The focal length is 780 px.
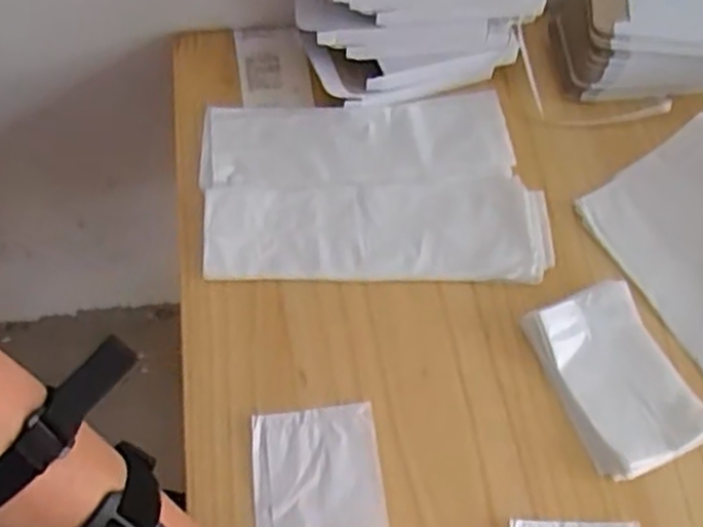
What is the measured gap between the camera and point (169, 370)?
1095mm

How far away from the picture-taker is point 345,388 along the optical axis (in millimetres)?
548

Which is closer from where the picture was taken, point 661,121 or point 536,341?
point 536,341

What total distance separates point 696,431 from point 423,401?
0.182m

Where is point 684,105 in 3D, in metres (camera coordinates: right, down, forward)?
(0.290, -0.138, 0.678)

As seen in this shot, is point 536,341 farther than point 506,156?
No

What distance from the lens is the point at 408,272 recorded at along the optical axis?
593mm

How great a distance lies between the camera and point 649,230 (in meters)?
0.610

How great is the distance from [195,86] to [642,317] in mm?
412

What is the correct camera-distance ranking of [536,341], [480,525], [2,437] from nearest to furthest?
[2,437] → [480,525] → [536,341]

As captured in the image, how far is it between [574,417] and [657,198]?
0.646 feet

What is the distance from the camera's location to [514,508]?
19.92 inches

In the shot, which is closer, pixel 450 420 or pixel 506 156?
pixel 450 420

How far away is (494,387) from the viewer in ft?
1.790

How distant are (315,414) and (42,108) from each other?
1.527ft

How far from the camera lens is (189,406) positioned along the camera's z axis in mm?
540

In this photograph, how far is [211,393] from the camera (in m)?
0.541

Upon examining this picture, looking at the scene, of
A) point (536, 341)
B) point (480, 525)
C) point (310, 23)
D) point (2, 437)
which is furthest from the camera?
point (310, 23)

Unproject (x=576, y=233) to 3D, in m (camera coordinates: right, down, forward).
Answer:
(0.178, -0.024, 0.617)

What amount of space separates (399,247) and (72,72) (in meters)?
0.383

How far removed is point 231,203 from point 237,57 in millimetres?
157

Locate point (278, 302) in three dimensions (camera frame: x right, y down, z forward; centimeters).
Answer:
(-5.4, 2.9, 57.9)

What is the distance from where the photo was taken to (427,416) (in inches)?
21.18
